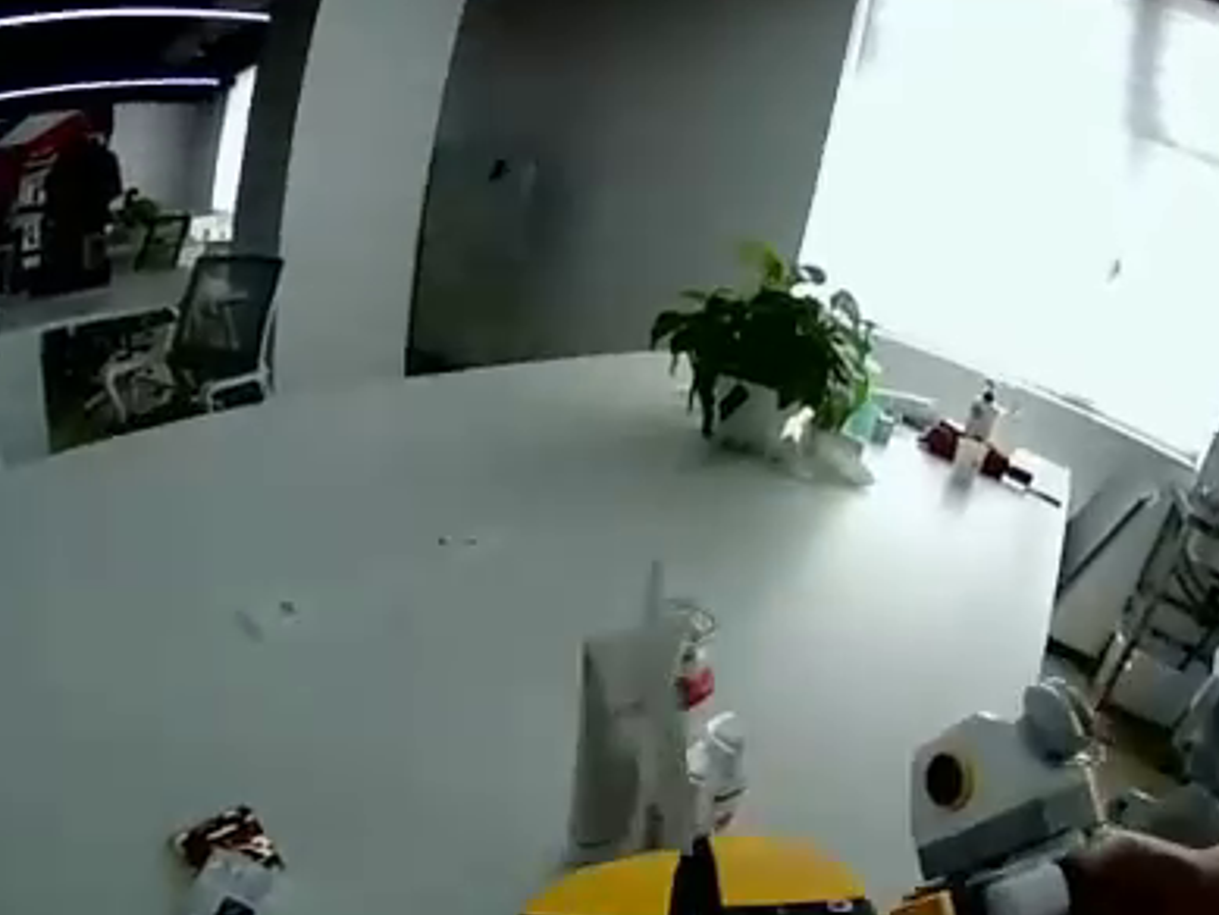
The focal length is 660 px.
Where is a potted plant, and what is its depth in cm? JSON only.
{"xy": [772, 349], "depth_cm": 104.9}
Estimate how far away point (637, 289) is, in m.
2.921
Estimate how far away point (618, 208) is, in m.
2.848
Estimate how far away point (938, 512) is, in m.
1.095
